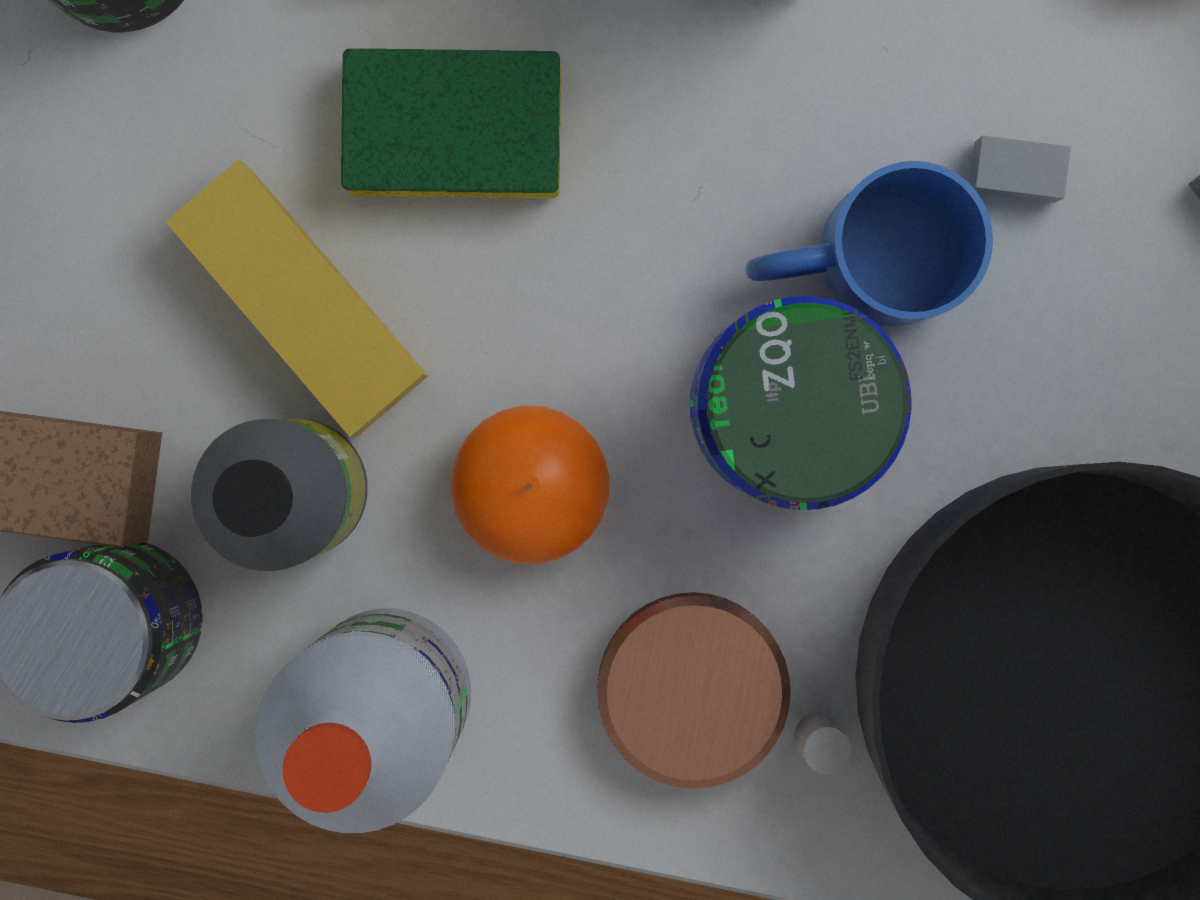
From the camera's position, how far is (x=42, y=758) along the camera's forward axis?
1.967 m

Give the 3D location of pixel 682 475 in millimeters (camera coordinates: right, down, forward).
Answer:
(37, 11, 1346)

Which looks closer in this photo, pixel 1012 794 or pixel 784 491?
pixel 784 491

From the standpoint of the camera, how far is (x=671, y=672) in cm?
131.2

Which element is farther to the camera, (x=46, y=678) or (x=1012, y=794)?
(x=1012, y=794)

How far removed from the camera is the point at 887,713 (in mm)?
1343

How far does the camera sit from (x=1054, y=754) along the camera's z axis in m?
1.343

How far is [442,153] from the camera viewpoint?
1.306m

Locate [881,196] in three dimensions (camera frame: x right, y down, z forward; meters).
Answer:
(0.126, -0.114, 1.341)

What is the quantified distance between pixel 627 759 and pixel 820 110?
303 mm

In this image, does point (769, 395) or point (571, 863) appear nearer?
point (769, 395)

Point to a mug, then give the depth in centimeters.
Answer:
[897,245], 134.1 centimeters

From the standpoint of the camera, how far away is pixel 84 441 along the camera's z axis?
1272 mm

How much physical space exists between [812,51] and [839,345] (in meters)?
0.194

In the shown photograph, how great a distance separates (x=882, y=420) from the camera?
1.208m

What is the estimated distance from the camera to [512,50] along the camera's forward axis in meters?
1.307

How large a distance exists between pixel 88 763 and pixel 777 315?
901 millimetres

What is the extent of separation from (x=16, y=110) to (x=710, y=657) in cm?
39.7

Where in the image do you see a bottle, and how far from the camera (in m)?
(278, 492), 1.163 m
